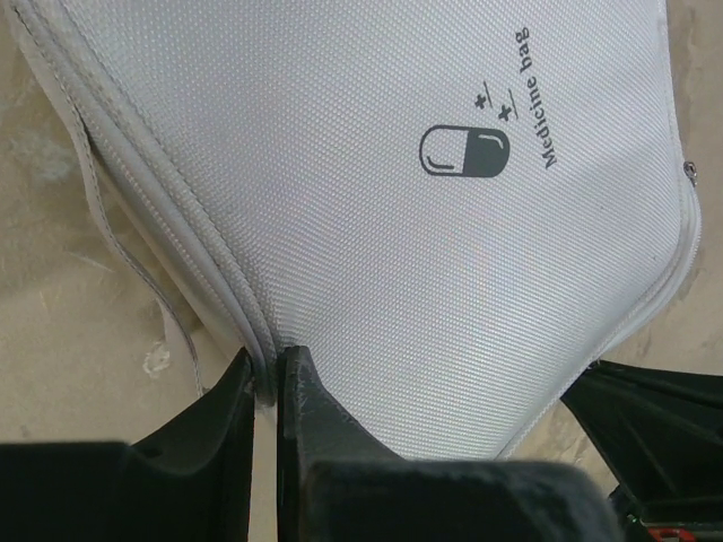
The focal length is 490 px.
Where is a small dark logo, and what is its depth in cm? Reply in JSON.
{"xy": [463, 151], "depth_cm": 15.5}
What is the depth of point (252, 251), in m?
0.131
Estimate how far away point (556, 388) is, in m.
0.208
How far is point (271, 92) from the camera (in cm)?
12.8
